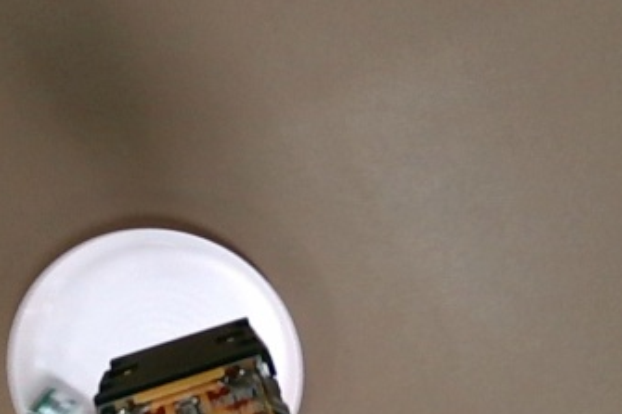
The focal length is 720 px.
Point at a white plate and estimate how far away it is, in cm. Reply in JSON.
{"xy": [134, 288], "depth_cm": 46.0}
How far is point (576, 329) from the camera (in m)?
0.459
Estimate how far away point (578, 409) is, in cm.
46.7
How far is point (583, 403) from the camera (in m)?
0.466
